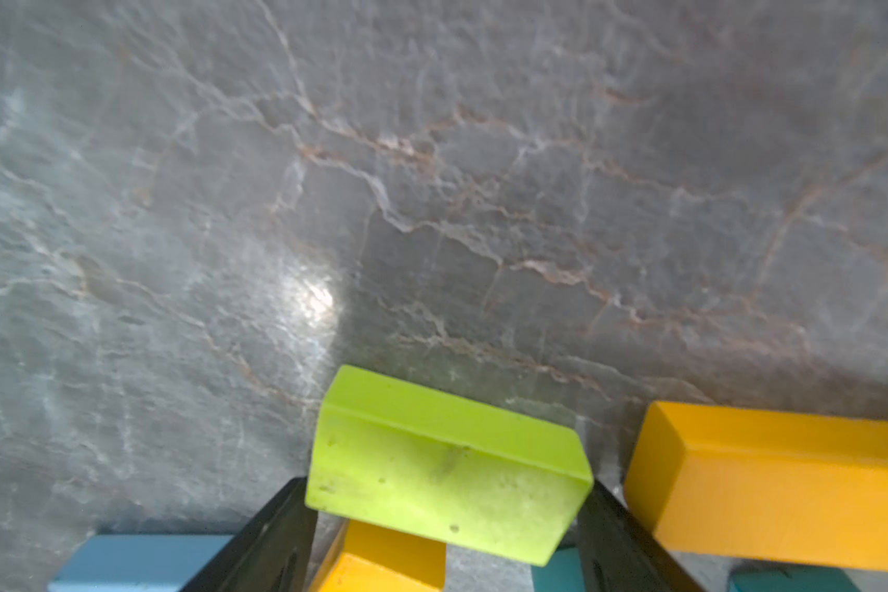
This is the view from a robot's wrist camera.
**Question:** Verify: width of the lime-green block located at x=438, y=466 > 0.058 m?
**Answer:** no

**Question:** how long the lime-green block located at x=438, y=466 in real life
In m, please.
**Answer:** 0.060 m.

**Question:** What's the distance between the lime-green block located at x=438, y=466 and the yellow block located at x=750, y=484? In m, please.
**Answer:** approx 0.064 m

